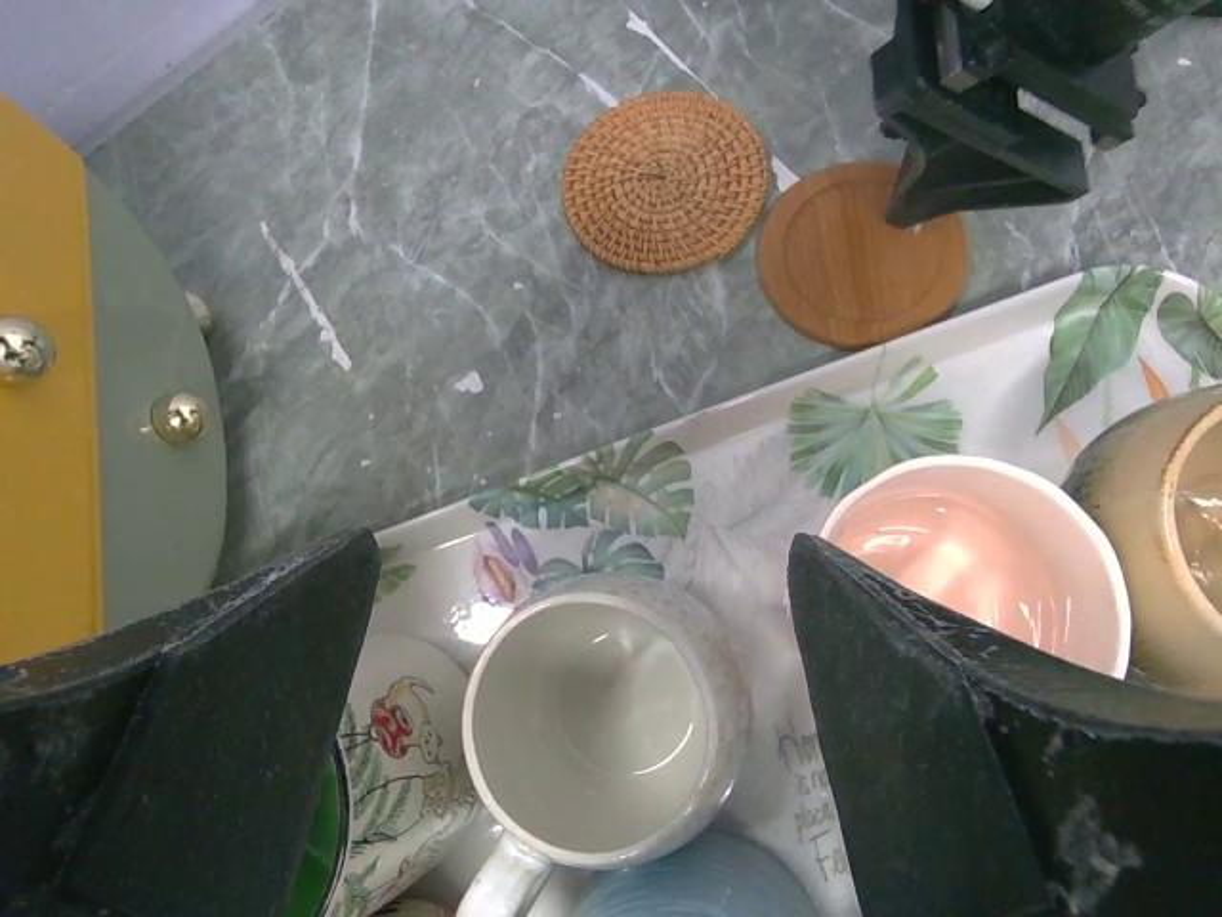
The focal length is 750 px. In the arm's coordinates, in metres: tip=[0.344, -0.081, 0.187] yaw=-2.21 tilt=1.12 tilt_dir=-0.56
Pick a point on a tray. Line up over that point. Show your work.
Tray: pixel (697, 501)
Spot straight below the gripper: (671, 593)
Error right in the image ≈ 0.004 m
Error up in the image ≈ 0.044 m
Image right, in the arm's axes = (cos(yaw), sin(yaw)) = (cos(-2.21), sin(-2.21)) = (-0.597, -0.803)
Image up, in the arm's axes = (-sin(yaw), cos(yaw)) = (0.803, -0.597)
Move = error right * image right + error up * image up = 0.004 * (-0.597, -0.803) + 0.044 * (0.803, -0.597) = (0.033, -0.029) m
Target = tip + move = (0.344, -0.081) + (0.033, -0.029) = (0.377, -0.110) m
Distance to move = sqrt(0.033^2 + (-0.029)^2) = 0.044 m
Lined up before moving (within 0.02 m)? 0.044 >= 0.02, so no
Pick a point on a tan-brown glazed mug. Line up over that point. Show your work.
Tan-brown glazed mug: pixel (1159, 453)
Spot straight below the gripper: (671, 593)
Error right in the image ≈ 0.144 m
Error up in the image ≈ 0.036 m
Image right, in the arm's axes = (cos(yaw), sin(yaw)) = (cos(-2.21), sin(-2.21)) = (-0.597, -0.803)
Image up, in the arm's axes = (-sin(yaw), cos(yaw)) = (0.803, -0.597)
Move = error right * image right + error up * image up = 0.144 * (-0.597, -0.803) + 0.036 * (0.803, -0.597) = (-0.057, -0.137) m
Target = tip + move = (0.344, -0.081) + (-0.057, -0.137) = (0.287, -0.218) m
Distance to move = sqrt((-0.057)^2 + (-0.137)^2) = 0.148 m
Lined up before moving (within 0.02 m)? 0.148 >= 0.02, so no
